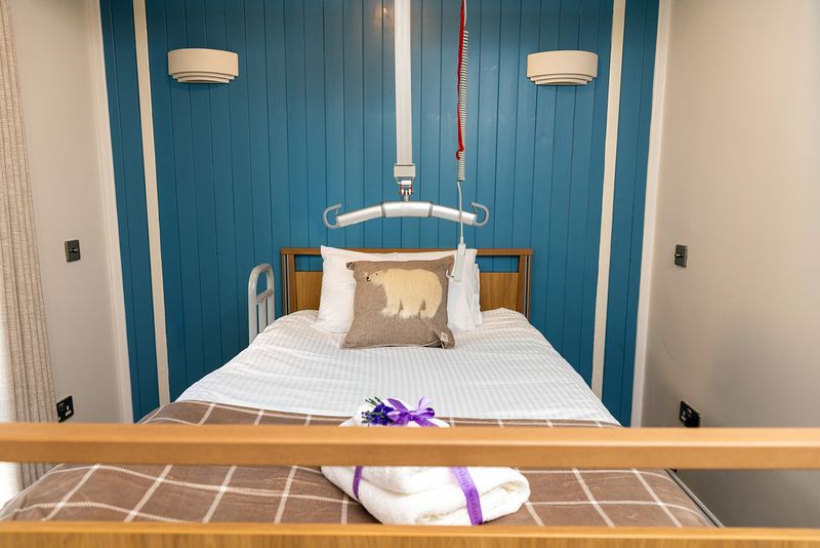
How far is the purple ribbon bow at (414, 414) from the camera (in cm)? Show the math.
Opposite edges: (388, 412), (435, 413)
Actual size: about 10.2 cm
Size in the image = sqrt((435 - 388)^2 + (413 - 412)^2) = 47 px
Focal length: about 600 px
Depth = focal length * actual size / size in the image = 600 * 10.2 / 47 = 130.2 cm
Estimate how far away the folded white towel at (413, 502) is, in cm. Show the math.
Opposite edges: (329, 481), (529, 483)
Actual size: about 38.1 cm
Size in the image = sqrt((529 - 329)^2 + (483 - 481)^2) = 200 px
Depth = focal length * actual size / size in the image = 600 * 38.1 / 200 = 114.3 cm
